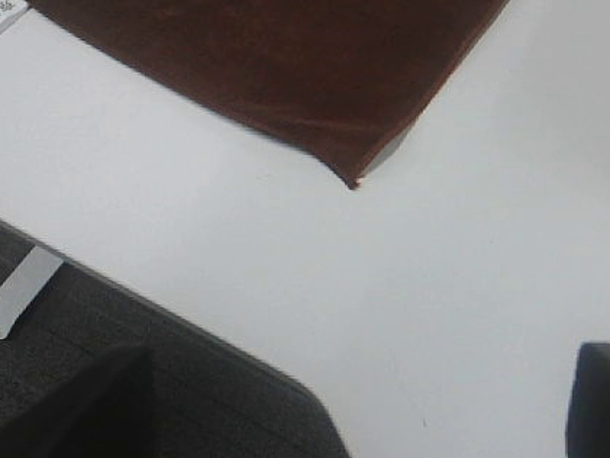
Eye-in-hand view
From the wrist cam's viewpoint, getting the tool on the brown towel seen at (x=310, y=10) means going up.
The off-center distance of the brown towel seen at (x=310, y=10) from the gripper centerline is 2.4 cm left.
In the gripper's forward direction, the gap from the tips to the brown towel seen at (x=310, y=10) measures 36.8 cm.
